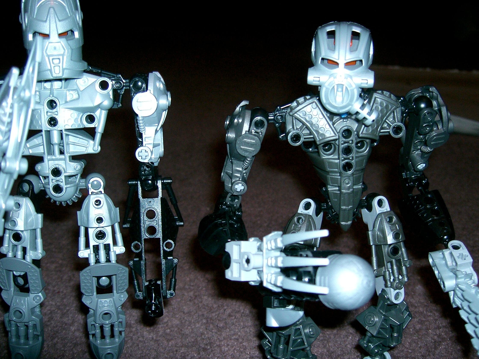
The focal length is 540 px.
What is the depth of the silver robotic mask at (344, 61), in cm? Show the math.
Opposite edges: (340, 22), (340, 113)
Physical span ≈ 4.3 cm
Span in the image = 113 − 22 = 91 px
Depth = focal length × physical span ÷ span in the image = 540 × 4.3 ÷ 91 = 25.5 cm
